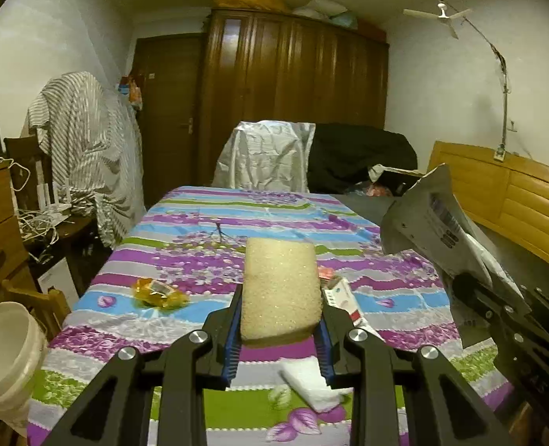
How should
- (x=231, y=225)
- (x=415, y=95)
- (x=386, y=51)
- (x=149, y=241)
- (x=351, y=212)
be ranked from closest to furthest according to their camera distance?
(x=149, y=241), (x=231, y=225), (x=351, y=212), (x=415, y=95), (x=386, y=51)

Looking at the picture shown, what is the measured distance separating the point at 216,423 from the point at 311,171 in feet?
6.115

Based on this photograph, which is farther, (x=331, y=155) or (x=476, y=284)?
(x=331, y=155)

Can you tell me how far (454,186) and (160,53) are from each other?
3.207 meters

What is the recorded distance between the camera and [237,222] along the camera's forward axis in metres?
0.872

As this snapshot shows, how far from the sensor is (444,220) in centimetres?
11.9

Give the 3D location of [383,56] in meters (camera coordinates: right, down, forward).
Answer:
(1.236, -1.935, 2.071)

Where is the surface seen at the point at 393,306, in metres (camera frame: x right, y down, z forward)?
(0.261, 0.181, 0.458)

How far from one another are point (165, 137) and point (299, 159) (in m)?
1.610

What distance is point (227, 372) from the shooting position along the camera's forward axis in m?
0.067

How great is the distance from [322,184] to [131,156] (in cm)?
161.5

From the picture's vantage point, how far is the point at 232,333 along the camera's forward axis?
0.084 metres

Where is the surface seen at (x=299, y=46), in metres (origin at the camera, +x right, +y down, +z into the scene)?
(0.232, -1.742, 1.897)

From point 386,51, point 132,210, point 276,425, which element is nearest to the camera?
point 276,425

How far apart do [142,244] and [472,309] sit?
0.710 meters

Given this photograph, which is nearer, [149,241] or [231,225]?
[149,241]

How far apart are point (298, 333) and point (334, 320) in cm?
1.6

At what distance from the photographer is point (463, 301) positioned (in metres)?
0.117

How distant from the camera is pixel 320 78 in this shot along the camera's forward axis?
2.044 metres

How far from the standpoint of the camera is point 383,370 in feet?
0.192

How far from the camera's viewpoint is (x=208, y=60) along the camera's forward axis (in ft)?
5.887

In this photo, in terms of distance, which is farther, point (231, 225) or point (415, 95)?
point (415, 95)

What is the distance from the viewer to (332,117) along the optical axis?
219.2 cm
